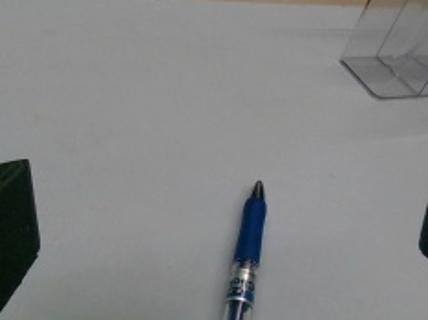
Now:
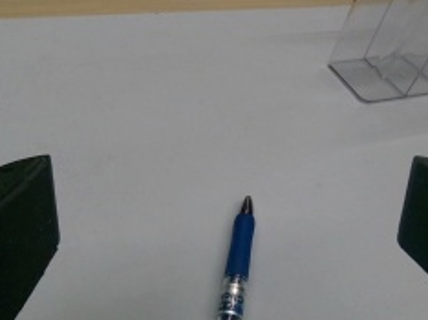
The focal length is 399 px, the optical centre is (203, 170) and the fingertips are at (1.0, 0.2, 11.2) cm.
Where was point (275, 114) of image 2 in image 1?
[286, 103]
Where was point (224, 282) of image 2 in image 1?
[233, 268]
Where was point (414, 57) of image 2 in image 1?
[427, 59]
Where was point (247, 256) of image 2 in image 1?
[258, 242]
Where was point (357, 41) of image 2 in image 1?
[370, 40]
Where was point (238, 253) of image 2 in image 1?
[248, 238]
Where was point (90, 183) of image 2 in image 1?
[89, 160]
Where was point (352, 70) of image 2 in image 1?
[364, 67]
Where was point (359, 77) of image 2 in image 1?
[372, 74]
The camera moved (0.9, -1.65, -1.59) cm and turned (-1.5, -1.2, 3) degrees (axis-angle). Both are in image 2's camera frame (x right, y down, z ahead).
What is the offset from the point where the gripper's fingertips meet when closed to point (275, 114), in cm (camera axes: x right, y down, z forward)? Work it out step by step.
Match in image 1: (286, 103)
Lens distortion: small
Without the rotation = (286, 103) rotated by (1.5, 1.2, -3) degrees = (291, 87)
Disparity in y = 87 - 114 = -27 px
Pixels from centre = 87 - 170 = -83 px
Depth = (focal length * move down - pixels from centre * move ahead) / disparity = (399 * (-1.65) - (-83) * (-1.59)) / (-27) = (-658.35 - 131.97) / (-27) = -790.32 / (-27) = 29.3 cm
Right of the camera = (x - centre x) * depth / focal length = (275 - 203) * 29.3 / 399 = 5.3 cm
Down from the camera = (y - centre y) * depth / focal length = (114 - 170) * 29.3 / 399 = -4.1 cm
Offset = (right, down, depth) - fingertips = (5.3, -4.1, 29.3) - (1.0, 0.2, 11.2) = (4.3, -4.3, 18.1) cm
Would the fingertips close on that exact spot? no
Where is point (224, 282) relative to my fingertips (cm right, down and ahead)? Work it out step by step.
Match in image 1: (233, 268)
Lens distortion: small
Without the rotation = (233, 268) rotated by (1.5, 1.2, -3) degrees = (246, 255)
Disparity in y = 255 - 282 = -27 px
Pixels from centre = 255 - 170 = 85 px
Depth = (focal length * move down - pixels from centre * move ahead) / disparity = (399 * (-1.65) - 85 * (-1.59)) / (-27) = (-658.35 - (-135.15)) / (-27) = -523.2 / (-27) = 19.4 cm
Right of the camera = (x - centre x) * depth / focal length = (224 - 203) * 19.4 / 399 = 1.0 cm
Down from the camera = (y - centre y) * depth / focal length = (282 - 170) * 19.4 / 399 = 5.4 cm
Offset = (right, down, depth) - fingertips = (1.0, 5.4, 19.4) - (1.0, 0.2, 11.2) = (0.0, 5.2, 8.2) cm
Would the fingertips close on that exact spot? no
